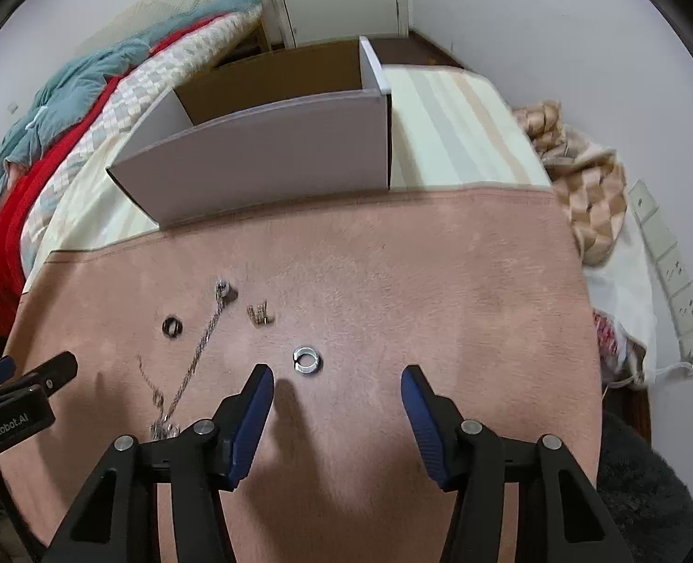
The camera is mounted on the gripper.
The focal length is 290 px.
> Compute the depth of the spot at <466, 216> in camera coordinates. Use cm. Round it.
about 16 cm
> I need to know which of the spot at <393, 406> and the spot at <207, 305> is farther from the camera.
the spot at <207, 305>
> Depth of the spot at <323, 291> from the viewer in cm? Round it.
about 15 cm
> In three-dimensional space, how far apart are the spot at <207, 305> and the spot at <385, 205> in cm? Round it.
about 12 cm
> Say how far the spot at <280, 280> is from the spot at <466, 216>. Use cm. Round it.
about 12 cm
